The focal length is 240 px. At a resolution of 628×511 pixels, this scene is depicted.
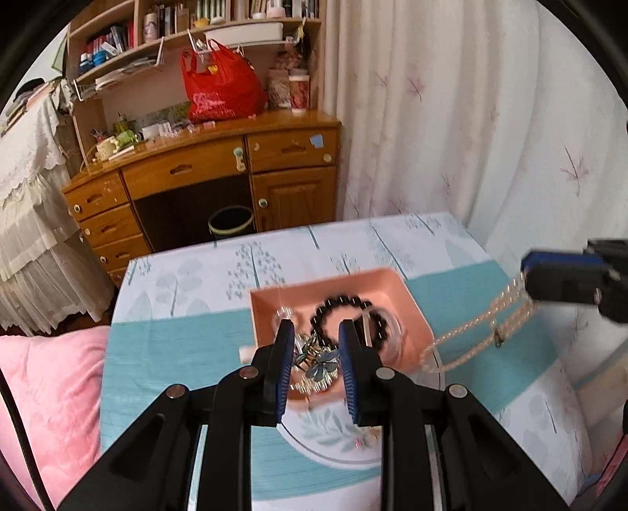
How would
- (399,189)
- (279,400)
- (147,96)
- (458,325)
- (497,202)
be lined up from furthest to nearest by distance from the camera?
(147,96)
(399,189)
(497,202)
(458,325)
(279,400)

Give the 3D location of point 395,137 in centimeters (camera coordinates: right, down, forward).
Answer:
(21.1, -32.8, 52.6)

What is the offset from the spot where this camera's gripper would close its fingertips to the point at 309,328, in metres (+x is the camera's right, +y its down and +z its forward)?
(-0.004, 0.038, 0.148)

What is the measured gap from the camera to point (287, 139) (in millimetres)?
764

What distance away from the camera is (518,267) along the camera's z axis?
0.313 metres

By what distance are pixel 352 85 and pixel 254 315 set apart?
808mm

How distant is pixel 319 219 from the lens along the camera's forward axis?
3.453 ft

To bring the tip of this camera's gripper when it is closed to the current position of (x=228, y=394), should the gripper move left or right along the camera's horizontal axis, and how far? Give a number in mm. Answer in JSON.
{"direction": "left", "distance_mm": 27}

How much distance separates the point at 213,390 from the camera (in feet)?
0.237

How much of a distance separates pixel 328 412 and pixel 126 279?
1.226 feet

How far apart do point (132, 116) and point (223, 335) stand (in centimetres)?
135.9

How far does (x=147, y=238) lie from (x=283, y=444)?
101.4cm

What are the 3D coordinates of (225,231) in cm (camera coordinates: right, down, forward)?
(-41.1, -16.5, 108.1)

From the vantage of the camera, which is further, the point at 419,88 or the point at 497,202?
the point at 419,88

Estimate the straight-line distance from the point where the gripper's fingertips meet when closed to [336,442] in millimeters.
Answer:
150

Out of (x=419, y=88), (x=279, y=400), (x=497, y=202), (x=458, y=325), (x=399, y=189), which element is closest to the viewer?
(x=279, y=400)

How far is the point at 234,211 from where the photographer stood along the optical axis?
121.2 centimetres

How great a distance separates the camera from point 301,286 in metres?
0.271

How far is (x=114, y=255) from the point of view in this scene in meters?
0.843

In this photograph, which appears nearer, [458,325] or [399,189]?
[458,325]

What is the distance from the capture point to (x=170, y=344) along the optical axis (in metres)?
0.255

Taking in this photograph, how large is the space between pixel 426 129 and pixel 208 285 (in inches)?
22.76

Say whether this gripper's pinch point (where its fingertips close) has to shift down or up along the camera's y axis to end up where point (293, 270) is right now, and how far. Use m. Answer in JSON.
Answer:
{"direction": "up", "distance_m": 0.029}

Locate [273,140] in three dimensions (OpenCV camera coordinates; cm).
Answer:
(-13.7, -43.8, 75.4)

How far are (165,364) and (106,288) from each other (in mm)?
1157

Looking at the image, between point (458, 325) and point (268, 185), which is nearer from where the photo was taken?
point (458, 325)

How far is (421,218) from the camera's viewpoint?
1.460ft
